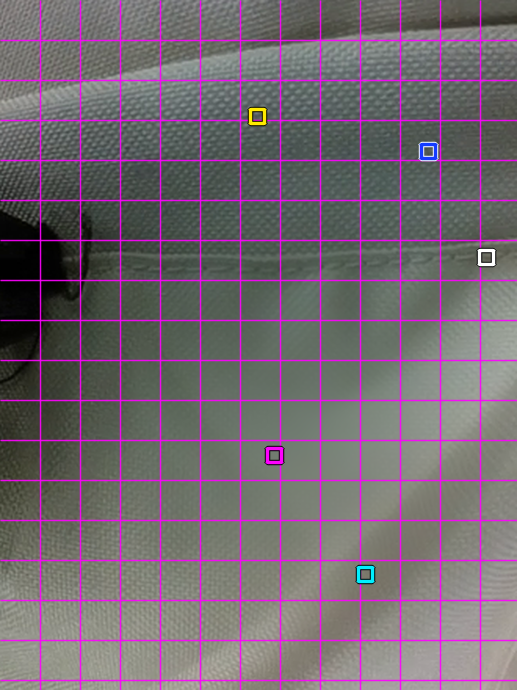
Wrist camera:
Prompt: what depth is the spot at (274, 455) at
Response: 0.093 meters

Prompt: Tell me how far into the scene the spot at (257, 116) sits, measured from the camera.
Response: 0.074 meters

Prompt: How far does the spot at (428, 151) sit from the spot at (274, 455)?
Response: 0.056 meters

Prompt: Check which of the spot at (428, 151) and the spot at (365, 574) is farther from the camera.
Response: The spot at (365, 574)

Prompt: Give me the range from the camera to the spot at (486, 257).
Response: 0.077 meters

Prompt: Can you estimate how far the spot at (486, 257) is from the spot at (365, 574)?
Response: 0.065 meters

